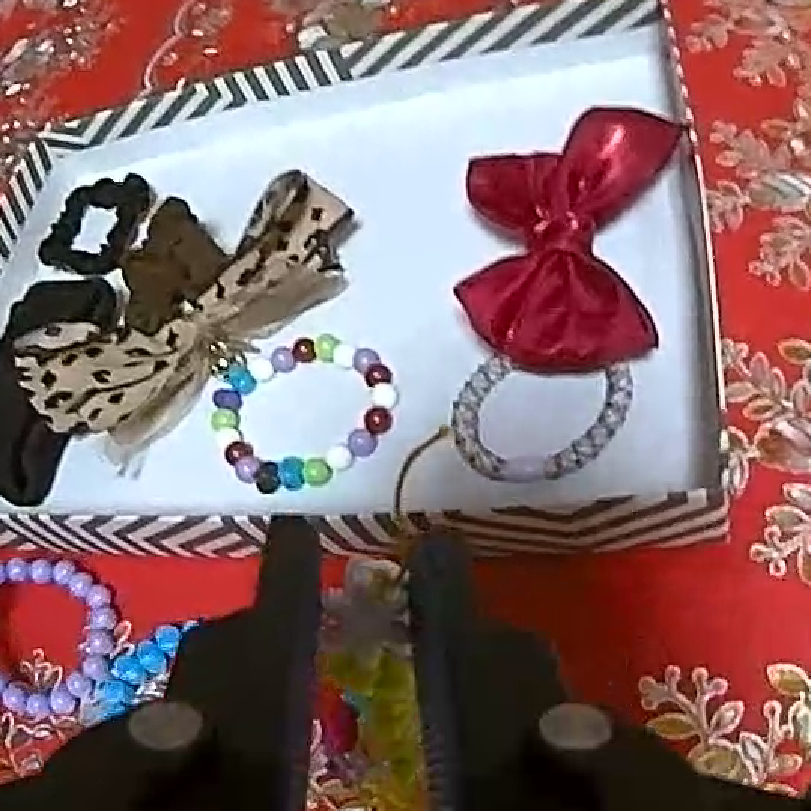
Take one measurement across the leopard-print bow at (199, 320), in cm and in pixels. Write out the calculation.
True size ~ 14.9 cm
Edges: (43, 419), (353, 224)
Apparent size = sqrt((353 - 43)**2 + (419 - 224)**2) = 366 px
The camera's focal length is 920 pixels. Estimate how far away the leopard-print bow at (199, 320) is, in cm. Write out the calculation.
Distance from the camera = focal length * true size / apparent size = 920 * 14.9 / 366 = 37.5 cm
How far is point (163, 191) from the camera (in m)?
0.45
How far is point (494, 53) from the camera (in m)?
0.39
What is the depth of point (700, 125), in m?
0.34
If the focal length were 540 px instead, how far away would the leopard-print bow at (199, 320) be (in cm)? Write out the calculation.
Distance from the camera = focal length * true size / apparent size = 540 * 14.9 / 366 = 22.0 cm
